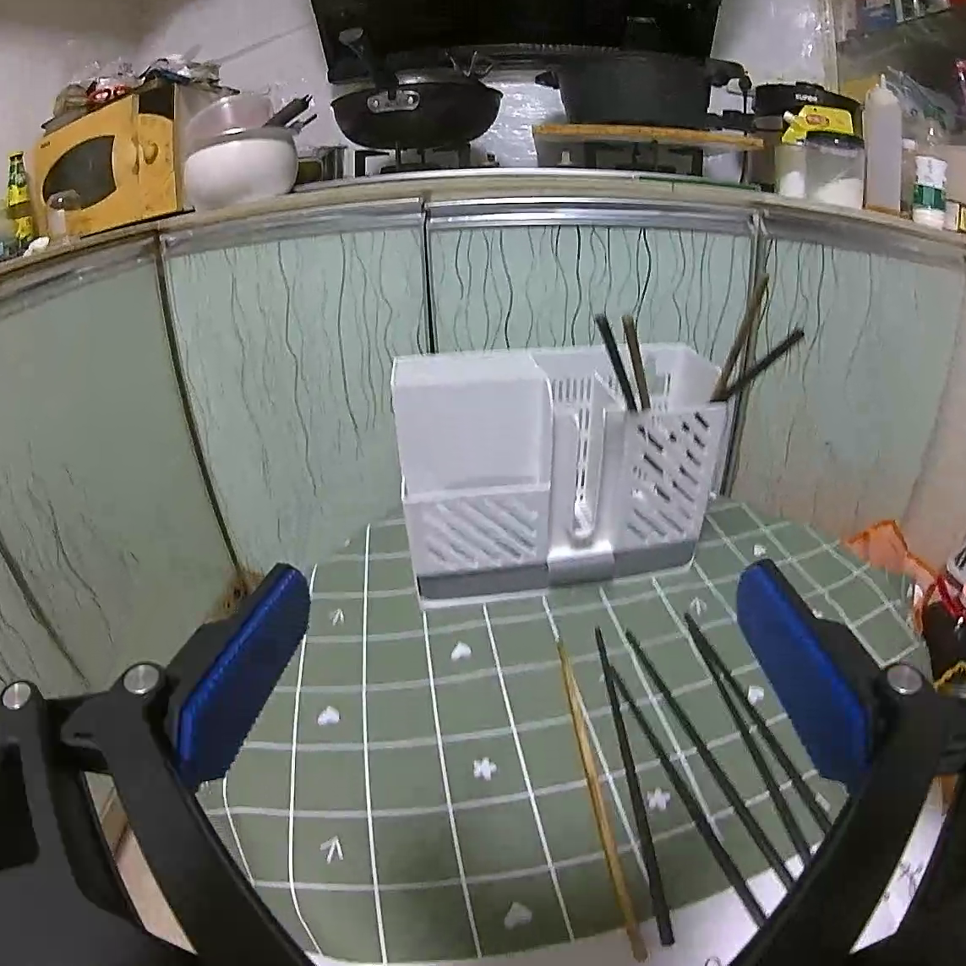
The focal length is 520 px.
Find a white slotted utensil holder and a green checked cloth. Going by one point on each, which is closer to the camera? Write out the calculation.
White slotted utensil holder: at (555, 477), depth: about 36.8 cm
Green checked cloth: at (393, 712), depth: about 30.4 cm
Comparison: 30.4 < 36.8
Closer to the camera: green checked cloth
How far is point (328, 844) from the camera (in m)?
0.210
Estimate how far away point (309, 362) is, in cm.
72.7
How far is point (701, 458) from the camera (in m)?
0.379
